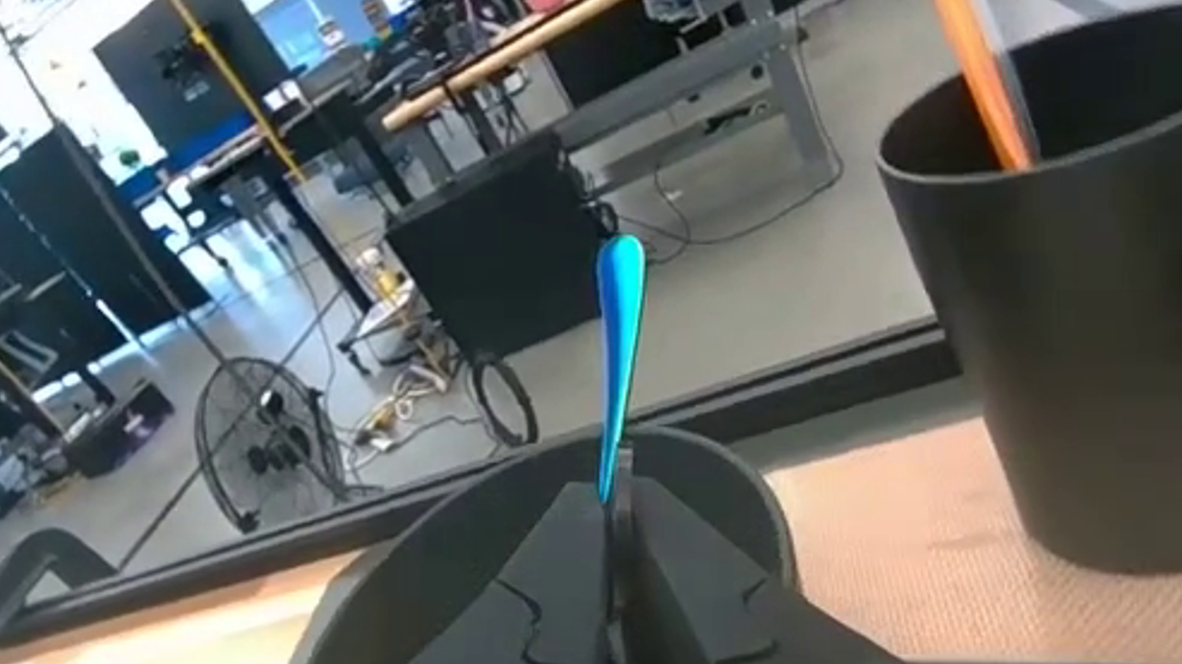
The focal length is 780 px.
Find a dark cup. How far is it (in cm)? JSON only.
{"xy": [1118, 305], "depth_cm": 16.5}
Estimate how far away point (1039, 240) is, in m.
0.161
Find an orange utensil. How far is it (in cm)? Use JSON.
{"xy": [967, 53], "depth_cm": 20.2}
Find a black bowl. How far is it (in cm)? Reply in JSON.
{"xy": [737, 485], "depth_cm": 20.9}
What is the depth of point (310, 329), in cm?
391.4
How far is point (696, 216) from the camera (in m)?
2.745
